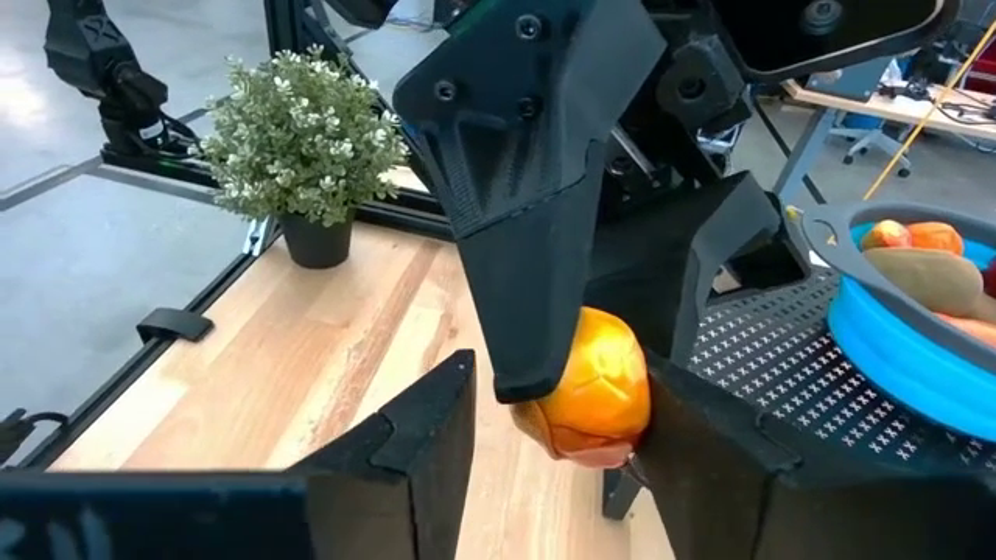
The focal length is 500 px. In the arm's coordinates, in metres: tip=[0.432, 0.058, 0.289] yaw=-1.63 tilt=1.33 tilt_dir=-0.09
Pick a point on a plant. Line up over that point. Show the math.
Plant: at (302, 148)
Where the gripper would land: (548, 368)
Error right in the image ≈ -0.172 m
Error up in the image ≈ 0.349 m
Image right, in the arm's axes = (cos(yaw), sin(yaw)) = (cos(-1.63), sin(-1.63)) = (-0.059, -0.998)
Image up, in the arm's axes = (-sin(yaw), cos(yaw)) = (0.998, -0.059)
Move = error right * image right + error up * image up = -0.172 * (-0.059, -0.998) + 0.349 * (0.998, -0.059) = (0.358, 0.151) m
Target = tip + move = (0.432, 0.058) + (0.358, 0.151) = (0.790, 0.209) m
Length of the move = sqrt(0.358^2 + 0.151^2) = 0.389 m
Lined up to begin with (within 0.02 m)? 0.389 >= 0.02, so no
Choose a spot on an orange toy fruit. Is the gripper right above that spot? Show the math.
Orange toy fruit: at (585, 420)
Where the gripper would land: (548, 368)
Error right in the image ≈ 0.003 m
Error up in the image ≈ -0.021 m
Image right, in the arm's axes = (cos(yaw), sin(yaw)) = (cos(-1.63), sin(-1.63)) = (-0.059, -0.998)
Image up, in the arm's axes = (-sin(yaw), cos(yaw)) = (0.998, -0.059)
Move = error right * image right + error up * image up = 0.003 * (-0.059, -0.998) + (-0.021) * (0.998, -0.059) = (-0.021, -0.002) m
Target = tip + move = (0.432, 0.058) + (-0.021, -0.002) = (0.411, 0.056) m
Length of the move = sqrt((-0.021)^2 + (-0.002)^2) = 0.021 m
Lined up (within 0.02 m)? 0.021 >= 0.02, so no
